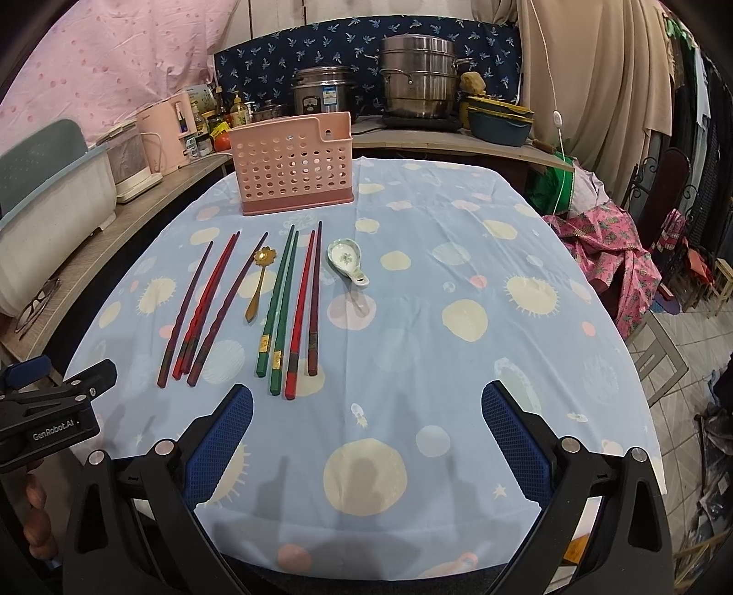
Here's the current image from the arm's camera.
[INFO] nearer the camera, the pink perforated utensil holder @ column 293, row 167 or the gold spoon @ column 259, row 284: The gold spoon.
[INFO] camera depth of the white ceramic spoon @ column 351, row 261: 12.3 inches.
[INFO] which nearer the spot at column 336, row 121 vs the spot at column 138, row 411: The spot at column 138, row 411.
[INFO] the gold spoon @ column 259, row 284 → the spot at column 467, row 300 length: 8.6 inches.
[INFO] range to the spot at column 171, row 383: 8.0 inches.
